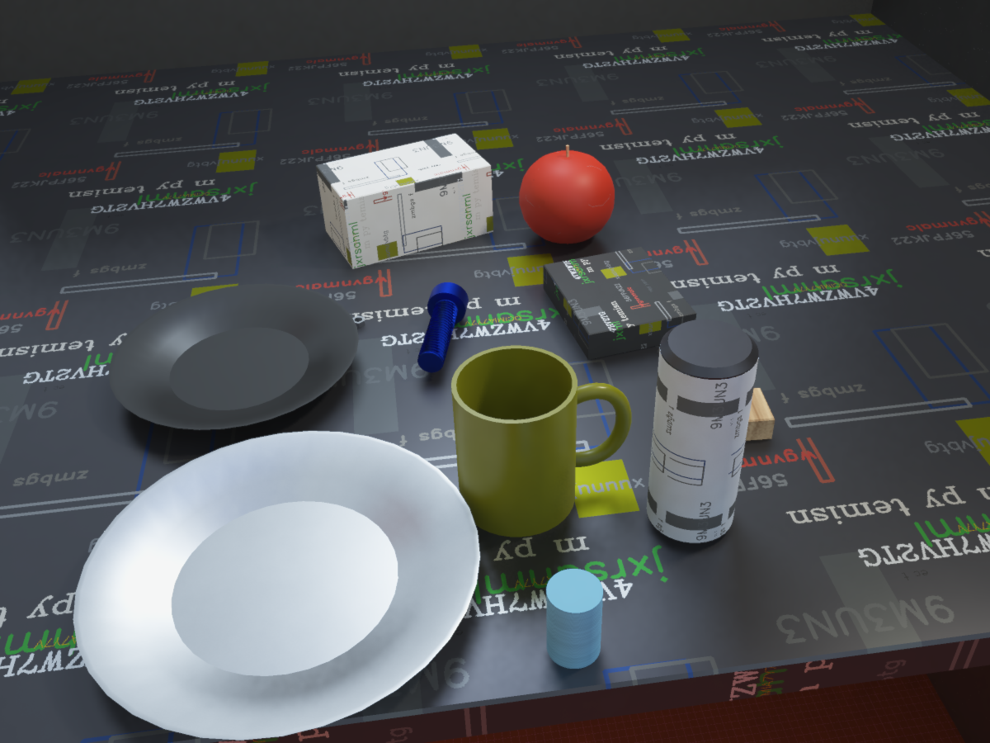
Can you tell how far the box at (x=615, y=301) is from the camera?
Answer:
77.6 centimetres.
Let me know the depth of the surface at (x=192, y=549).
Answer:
61.1 centimetres.
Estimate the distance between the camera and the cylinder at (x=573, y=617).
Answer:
51.3 centimetres.
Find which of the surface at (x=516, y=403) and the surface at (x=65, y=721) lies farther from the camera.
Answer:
The surface at (x=516, y=403).
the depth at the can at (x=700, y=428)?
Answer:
54.7 centimetres.
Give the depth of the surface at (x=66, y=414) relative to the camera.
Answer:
72.8 centimetres.
